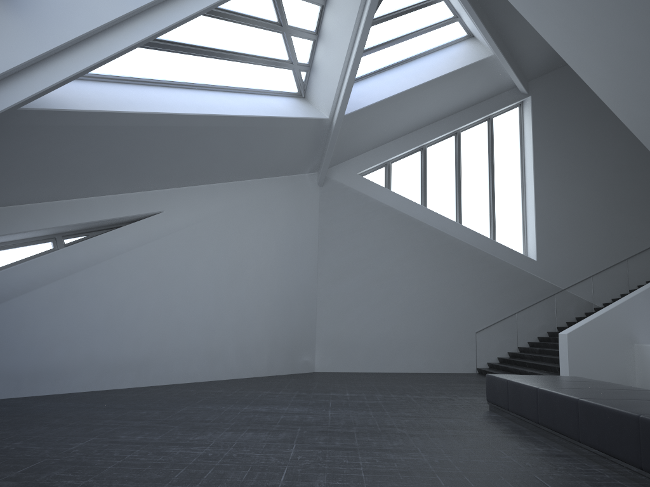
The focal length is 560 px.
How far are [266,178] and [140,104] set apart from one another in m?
5.11

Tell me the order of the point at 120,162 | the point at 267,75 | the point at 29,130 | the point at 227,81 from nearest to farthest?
the point at 29,130 < the point at 120,162 < the point at 227,81 < the point at 267,75

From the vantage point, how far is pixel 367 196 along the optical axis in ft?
57.8

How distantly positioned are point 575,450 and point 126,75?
9.80 m

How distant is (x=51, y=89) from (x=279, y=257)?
8.07m

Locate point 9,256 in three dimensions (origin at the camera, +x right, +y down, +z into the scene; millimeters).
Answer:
(-5560, 230, 9930)

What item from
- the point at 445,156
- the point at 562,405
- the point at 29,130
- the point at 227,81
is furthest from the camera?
the point at 445,156

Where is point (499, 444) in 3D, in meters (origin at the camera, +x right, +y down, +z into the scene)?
(1.92, 2.22, 6.20)

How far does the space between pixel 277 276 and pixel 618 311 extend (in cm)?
819

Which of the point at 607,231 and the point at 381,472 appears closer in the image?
the point at 381,472

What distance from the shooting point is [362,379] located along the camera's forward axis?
46.9 feet

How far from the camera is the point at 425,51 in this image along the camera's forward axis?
56.6ft

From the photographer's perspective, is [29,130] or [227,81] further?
[227,81]

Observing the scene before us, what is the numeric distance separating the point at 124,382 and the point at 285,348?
17.1ft

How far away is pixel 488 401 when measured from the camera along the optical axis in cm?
902

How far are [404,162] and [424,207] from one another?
1775mm

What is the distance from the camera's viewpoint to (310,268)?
16572 mm

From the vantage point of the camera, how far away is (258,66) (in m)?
13.6

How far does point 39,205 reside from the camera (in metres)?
9.98

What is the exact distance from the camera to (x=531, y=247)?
1923cm

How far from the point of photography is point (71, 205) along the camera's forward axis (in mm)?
10472

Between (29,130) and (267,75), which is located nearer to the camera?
(29,130)

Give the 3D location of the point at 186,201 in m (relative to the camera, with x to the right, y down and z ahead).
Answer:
(-3.12, -0.94, 12.72)
